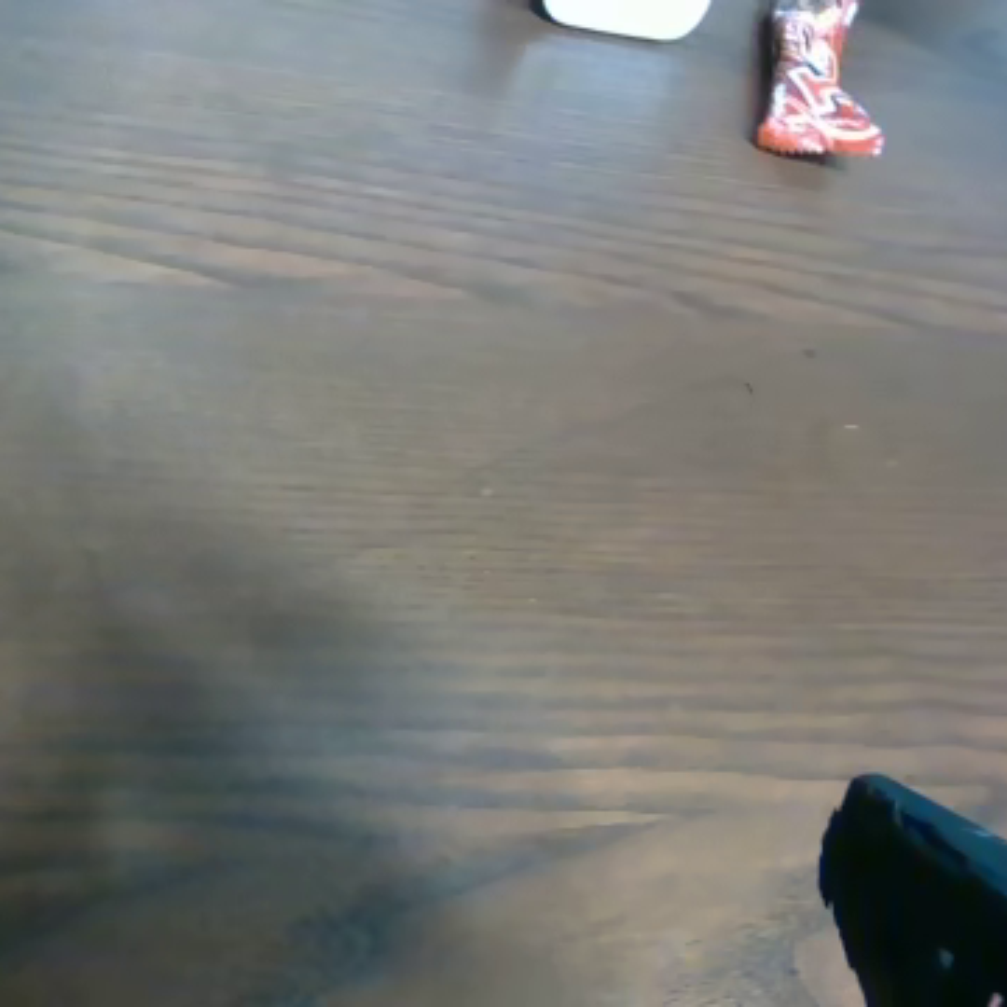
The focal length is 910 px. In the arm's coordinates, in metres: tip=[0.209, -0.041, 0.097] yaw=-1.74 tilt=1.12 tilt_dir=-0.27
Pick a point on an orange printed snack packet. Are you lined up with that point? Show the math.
Orange printed snack packet: pixel (815, 124)
Spot straight below the gripper: (262, 1000)
Offset right in the picture ≈ 0.222 m
Offset up in the picture ≈ 0.362 m
Picture right, in the arm's axes = (cos(yaw), sin(yaw)) = (cos(-1.74), sin(-1.74)) = (-0.168, -0.986)
Picture up, in the arm's axes = (-sin(yaw), cos(yaw)) = (0.986, -0.168)
Move = offset right × picture right + offset up × picture up = 0.222 × (-0.168, -0.986) + 0.362 × (0.986, -0.168) = (0.320, -0.280) m
New position = tip + move = (0.209, -0.041) + (0.320, -0.280) = (0.529, -0.321) m
Distance to move = √(0.320² + (-0.280)²) = 0.425 m
Lined up (within 0.02 m)? 0.425 ≥ 0.02, so no
